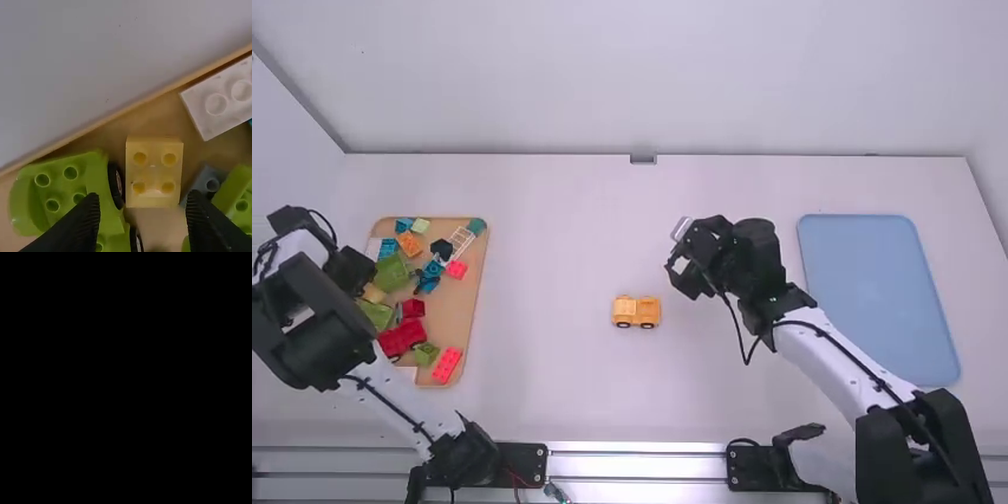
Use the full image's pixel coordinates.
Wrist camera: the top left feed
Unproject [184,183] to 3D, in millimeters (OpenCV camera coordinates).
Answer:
(40, 39, 137)

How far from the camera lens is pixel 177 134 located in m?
0.131

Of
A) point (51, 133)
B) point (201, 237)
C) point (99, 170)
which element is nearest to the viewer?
point (201, 237)

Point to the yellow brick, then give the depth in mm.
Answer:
(154,177), 119 mm

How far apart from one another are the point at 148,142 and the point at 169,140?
0.014m

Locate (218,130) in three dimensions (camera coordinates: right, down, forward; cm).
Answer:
(5.4, 0.3, 11.5)

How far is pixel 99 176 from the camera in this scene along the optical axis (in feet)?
0.376

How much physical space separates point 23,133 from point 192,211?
0.114 metres

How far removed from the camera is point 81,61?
129 mm

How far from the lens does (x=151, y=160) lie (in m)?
0.118

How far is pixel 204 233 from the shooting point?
70 millimetres

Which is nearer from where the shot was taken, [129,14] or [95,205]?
[95,205]

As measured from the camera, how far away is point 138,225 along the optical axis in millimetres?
145

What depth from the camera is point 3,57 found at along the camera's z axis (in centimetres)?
13.2

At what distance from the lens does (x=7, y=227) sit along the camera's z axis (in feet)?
0.500

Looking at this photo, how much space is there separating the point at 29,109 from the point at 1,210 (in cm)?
7.5

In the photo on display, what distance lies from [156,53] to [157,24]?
0.67 inches

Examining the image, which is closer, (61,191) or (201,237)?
(201,237)
